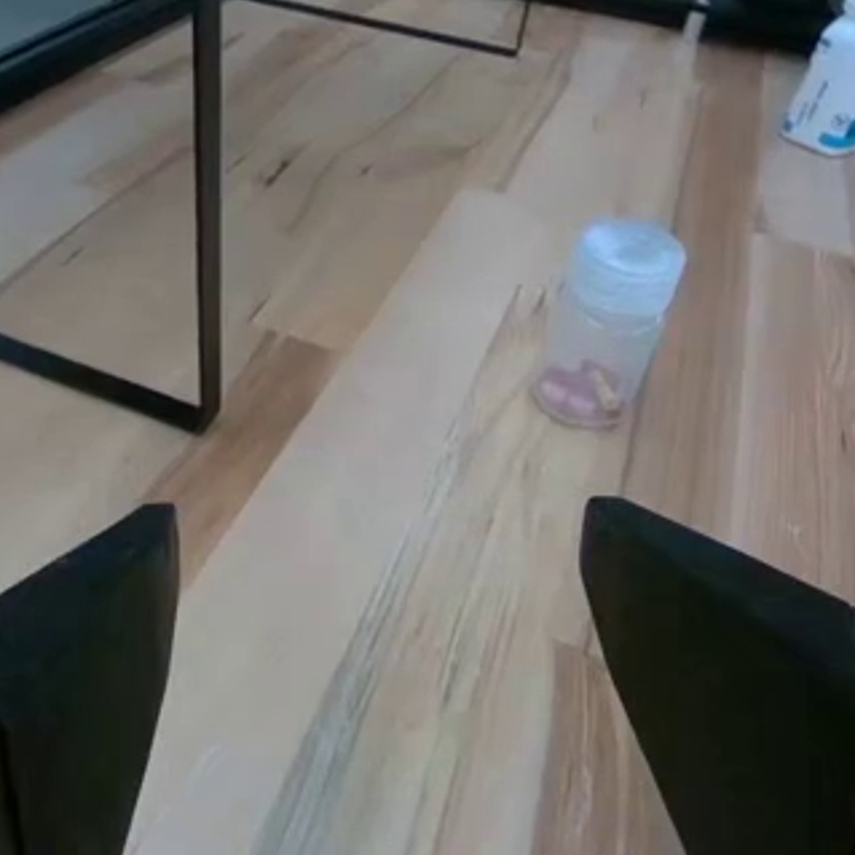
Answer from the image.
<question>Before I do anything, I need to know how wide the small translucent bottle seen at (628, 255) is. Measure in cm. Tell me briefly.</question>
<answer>The small translucent bottle seen at (628, 255) is approximately 3.3 cm in width.</answer>
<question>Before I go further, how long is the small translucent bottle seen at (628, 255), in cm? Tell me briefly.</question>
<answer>At its longest, the small translucent bottle seen at (628, 255) measures roughly 6.8 cm.</answer>
